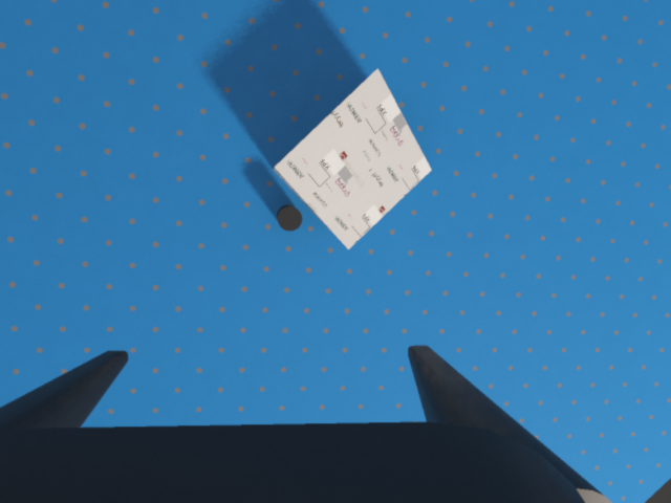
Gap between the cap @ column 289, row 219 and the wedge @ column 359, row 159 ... 0.7 centimeters
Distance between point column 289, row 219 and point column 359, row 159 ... 6.1 centimeters
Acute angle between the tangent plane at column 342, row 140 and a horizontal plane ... 33 degrees
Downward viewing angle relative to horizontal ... 78 degrees
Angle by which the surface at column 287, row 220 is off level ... 0 degrees
